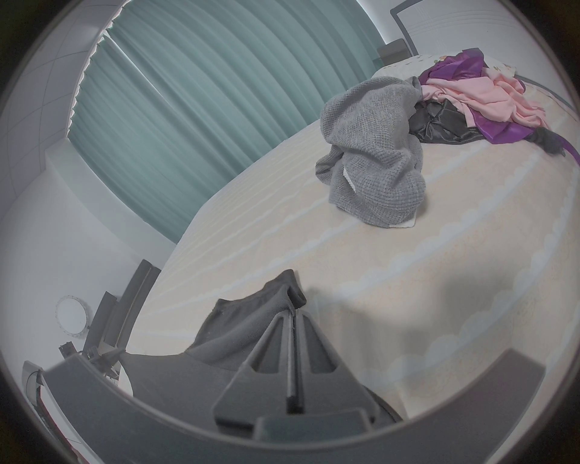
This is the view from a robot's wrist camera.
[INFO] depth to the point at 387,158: 11.9 centimeters
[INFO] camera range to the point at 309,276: 17.2 centimeters
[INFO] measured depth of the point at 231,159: 132.3 centimeters
